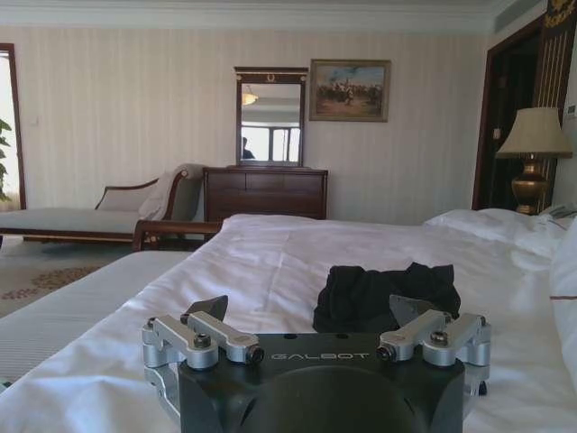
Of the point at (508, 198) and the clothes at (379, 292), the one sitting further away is the point at (508, 198).
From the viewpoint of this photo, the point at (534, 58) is 3.17 m away.
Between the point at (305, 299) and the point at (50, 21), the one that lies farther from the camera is the point at (50, 21).
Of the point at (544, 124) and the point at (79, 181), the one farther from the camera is the point at (79, 181).
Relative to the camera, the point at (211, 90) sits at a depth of 3.59 m.
